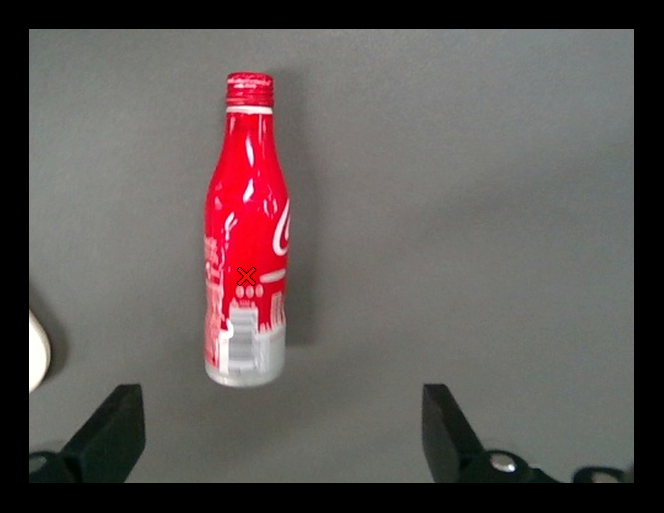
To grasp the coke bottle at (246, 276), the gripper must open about 5 cm.
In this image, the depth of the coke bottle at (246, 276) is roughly 28 cm.
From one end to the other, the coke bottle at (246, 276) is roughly 19 cm.
